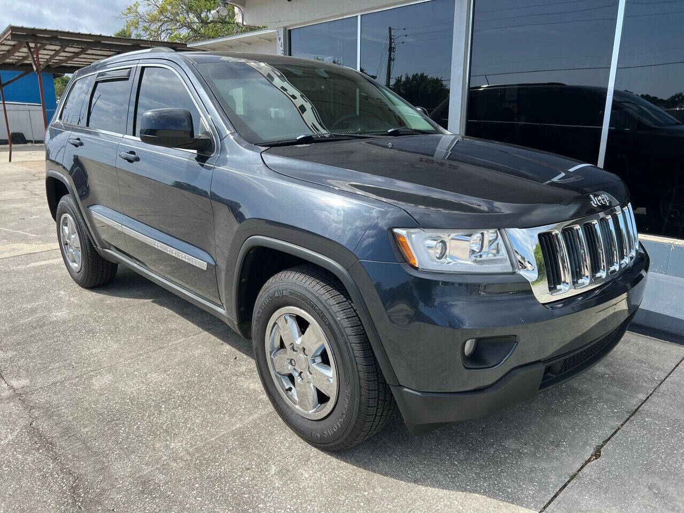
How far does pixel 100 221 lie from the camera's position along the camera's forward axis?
3.98 m

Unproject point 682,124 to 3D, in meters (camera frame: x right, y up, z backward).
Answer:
(3.40, 1.32, -5.29)

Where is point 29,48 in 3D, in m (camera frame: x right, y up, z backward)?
(-7.78, 5.17, -13.12)

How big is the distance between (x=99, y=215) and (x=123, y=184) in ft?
1.80

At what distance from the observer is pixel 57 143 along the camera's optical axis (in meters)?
4.56

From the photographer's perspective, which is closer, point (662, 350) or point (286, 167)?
point (286, 167)

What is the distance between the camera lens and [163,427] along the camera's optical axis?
8.71 ft

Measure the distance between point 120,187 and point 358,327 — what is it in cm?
233

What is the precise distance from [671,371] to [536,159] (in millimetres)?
1699

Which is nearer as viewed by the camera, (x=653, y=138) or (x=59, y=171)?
(x=59, y=171)

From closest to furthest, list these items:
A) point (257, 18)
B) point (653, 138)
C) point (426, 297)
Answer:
point (426, 297) < point (653, 138) < point (257, 18)

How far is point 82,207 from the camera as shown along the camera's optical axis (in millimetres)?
4219

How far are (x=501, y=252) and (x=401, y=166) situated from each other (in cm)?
65

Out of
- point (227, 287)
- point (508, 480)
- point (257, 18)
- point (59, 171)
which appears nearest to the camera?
point (508, 480)

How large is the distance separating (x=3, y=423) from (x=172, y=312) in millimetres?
1586

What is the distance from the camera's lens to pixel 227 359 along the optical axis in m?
3.37

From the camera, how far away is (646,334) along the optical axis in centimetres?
386

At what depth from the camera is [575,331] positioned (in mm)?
2143

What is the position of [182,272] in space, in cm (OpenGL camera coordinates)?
(-96, -9, -318)

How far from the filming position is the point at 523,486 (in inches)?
89.4

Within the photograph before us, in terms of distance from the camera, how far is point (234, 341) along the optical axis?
3662mm

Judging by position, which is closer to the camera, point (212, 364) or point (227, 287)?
point (227, 287)

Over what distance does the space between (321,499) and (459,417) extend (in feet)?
2.20
